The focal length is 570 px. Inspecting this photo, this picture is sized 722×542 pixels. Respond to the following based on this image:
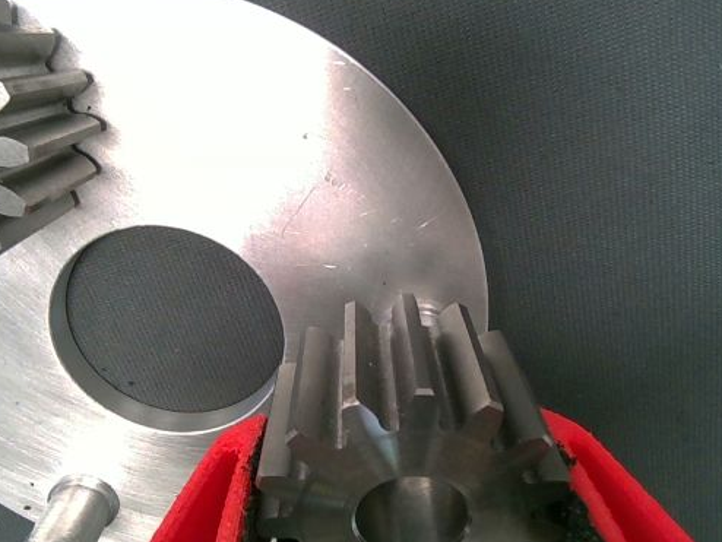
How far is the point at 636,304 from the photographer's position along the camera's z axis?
128 mm

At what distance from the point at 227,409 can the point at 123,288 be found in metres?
0.037

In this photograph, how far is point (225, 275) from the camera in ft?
0.403

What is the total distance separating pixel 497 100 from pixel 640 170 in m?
0.034

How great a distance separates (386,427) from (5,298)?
93 millimetres

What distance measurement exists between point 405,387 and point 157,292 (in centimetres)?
7.4

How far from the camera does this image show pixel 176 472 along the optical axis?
135 mm

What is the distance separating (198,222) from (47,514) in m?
0.079

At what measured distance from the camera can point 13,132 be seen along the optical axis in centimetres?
8.1

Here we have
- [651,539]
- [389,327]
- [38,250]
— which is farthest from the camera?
[38,250]

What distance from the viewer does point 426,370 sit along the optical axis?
0.073 meters

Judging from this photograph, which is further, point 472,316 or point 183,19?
point 472,316

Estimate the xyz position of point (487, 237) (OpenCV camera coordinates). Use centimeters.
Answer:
(2.7, -0.7, 12.1)

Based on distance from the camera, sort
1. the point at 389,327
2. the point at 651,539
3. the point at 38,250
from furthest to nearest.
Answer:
1. the point at 38,250
2. the point at 389,327
3. the point at 651,539

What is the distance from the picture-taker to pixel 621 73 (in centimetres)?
11.0

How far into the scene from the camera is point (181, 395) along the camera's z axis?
134 mm

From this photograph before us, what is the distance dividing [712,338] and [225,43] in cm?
12.3

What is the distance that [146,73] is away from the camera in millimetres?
101

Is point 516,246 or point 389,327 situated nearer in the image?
point 389,327

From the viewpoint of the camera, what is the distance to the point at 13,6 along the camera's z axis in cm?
9.6

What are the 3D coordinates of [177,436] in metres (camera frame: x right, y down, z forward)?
(-0.044, 0.039, 0.132)

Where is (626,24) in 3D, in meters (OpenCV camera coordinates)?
(0.049, -0.046, 0.106)

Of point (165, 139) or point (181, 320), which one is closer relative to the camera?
point (165, 139)
